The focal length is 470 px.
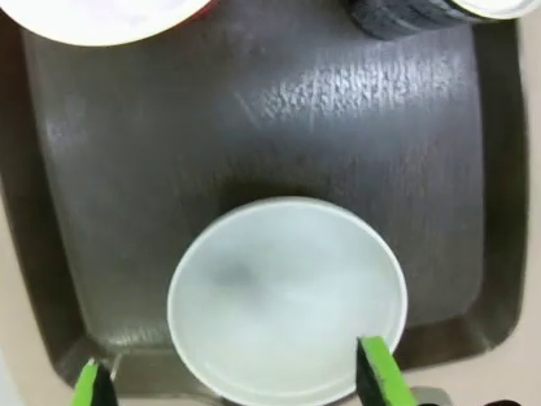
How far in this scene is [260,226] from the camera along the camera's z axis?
235mm

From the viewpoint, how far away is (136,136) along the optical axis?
0.238 meters

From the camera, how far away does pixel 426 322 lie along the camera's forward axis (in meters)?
0.296

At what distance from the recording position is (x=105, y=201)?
0.247m

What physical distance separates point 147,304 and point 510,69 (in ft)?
0.819

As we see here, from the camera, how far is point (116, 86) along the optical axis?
0.230m

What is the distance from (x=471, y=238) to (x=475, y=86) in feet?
0.305

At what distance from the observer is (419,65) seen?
0.818 ft

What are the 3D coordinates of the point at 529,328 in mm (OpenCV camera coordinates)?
(203, 97, 319)

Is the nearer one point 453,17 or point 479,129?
point 453,17

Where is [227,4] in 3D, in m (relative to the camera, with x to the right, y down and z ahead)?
(-0.020, -0.101, 0.225)

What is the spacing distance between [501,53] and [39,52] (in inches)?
10.03

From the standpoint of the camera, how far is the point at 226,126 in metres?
0.242

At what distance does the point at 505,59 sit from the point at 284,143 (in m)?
0.136

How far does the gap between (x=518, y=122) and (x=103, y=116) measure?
8.99 inches

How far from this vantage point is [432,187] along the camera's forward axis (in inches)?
10.48

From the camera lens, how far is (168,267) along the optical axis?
0.263m

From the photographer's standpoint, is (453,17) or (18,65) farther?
(18,65)

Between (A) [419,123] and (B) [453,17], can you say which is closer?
(B) [453,17]

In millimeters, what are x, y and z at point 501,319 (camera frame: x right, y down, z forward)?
(150, 74, 272)
